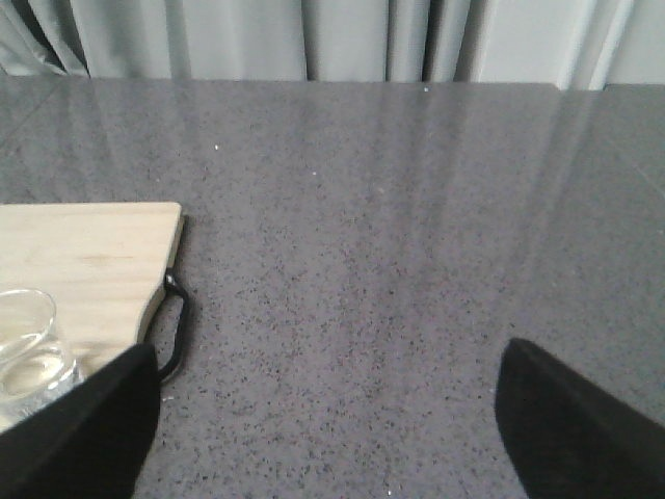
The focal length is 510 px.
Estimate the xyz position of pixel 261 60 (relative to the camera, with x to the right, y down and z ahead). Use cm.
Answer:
(-10.2, -23.9, 68.8)

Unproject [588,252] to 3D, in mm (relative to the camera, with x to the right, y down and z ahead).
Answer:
(213, 11, 434)

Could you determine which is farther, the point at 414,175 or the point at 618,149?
the point at 618,149

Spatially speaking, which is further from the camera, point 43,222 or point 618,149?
point 618,149

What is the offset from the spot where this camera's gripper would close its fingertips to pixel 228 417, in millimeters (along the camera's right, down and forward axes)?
(-64, 73, 182)

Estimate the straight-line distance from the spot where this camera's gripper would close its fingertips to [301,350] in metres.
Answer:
0.227

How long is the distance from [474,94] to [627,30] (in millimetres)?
220

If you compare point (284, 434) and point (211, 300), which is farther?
point (211, 300)

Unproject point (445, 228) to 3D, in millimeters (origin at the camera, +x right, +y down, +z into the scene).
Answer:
(96, -9, 452)

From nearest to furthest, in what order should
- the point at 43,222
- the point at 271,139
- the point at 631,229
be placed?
the point at 43,222 < the point at 631,229 < the point at 271,139

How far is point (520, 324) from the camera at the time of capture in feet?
1.204

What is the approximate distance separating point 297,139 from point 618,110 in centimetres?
42.3

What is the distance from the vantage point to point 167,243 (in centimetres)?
39.3

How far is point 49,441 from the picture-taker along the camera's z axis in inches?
2.94

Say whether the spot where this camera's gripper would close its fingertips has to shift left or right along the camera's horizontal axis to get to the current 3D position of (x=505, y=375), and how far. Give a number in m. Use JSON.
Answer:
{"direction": "right", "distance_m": 0.036}

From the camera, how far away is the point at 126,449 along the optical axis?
9.5cm

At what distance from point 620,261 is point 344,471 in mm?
297

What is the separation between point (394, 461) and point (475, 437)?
0.051 m

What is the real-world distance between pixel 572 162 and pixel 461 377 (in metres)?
0.333

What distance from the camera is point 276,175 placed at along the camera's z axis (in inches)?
20.12

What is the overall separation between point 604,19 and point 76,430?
77.1 cm

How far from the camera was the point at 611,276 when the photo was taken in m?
0.411

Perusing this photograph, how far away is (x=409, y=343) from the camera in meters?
0.349

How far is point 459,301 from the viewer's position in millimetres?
381

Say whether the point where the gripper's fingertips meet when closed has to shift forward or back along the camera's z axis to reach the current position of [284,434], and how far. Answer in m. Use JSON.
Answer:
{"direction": "forward", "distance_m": 0.175}

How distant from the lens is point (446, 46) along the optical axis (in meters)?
0.692

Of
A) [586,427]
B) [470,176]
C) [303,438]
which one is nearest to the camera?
[586,427]
